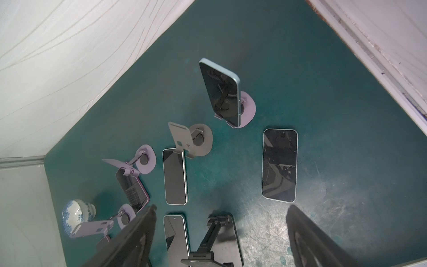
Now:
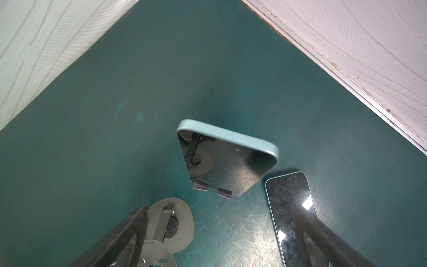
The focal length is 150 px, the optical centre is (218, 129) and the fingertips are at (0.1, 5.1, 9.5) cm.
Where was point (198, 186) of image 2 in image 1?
[216, 115]
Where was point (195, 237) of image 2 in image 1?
[211, 151]
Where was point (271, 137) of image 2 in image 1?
[279, 100]
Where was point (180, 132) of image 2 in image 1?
[199, 63]
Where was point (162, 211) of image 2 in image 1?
[196, 129]
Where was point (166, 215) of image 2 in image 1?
[197, 131]
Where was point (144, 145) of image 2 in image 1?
[195, 88]
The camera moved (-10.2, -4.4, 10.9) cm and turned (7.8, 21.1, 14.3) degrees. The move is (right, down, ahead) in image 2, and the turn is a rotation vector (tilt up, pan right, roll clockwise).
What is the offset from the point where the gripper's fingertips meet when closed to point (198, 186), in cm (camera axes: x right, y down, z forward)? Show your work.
In image 1: (216, 115)
Lens distortion: small, but non-square pixels can throw off triangulation
Depth by eye ≈ 21.8 cm
Right of the camera ≈ -2.9 cm
Down from the camera ≈ 7.7 cm
From the fingertips = (right, down, depth) - fingertips = (-2.9, 7.7, 21.8) - (0.1, 5.1, 9.5) = (-3.0, 2.6, 12.3) cm
Would the fingertips close on that exact spot? no
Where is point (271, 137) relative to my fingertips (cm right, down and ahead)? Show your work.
In image 1: (279, 100)
Lens distortion: small
Corrected for the turn = (279, 100) rotated by (-7.8, -21.1, -14.3) degrees = (215, 116)
Parallax in x = 215 - 271 = -56 px
Pixels from centre = 215 - 218 = -3 px
Depth = (focal length × move right - pixels from centre × move ahead) / parallax = (150 × (-10.2) - (-3) × 10.9) / (-56) = (-1530 - (-32.7)) / (-56) = -1497.3 / (-56) = 26.7 cm
Right of the camera ≈ 9.5 cm
Down from the camera ≈ 1.2 cm
From the fingertips = (right, down, depth) - fingertips = (9.5, 1.2, 26.7) - (0.1, 5.1, 9.5) = (9.4, -3.9, 17.2) cm
Would the fingertips close on that exact spot? no
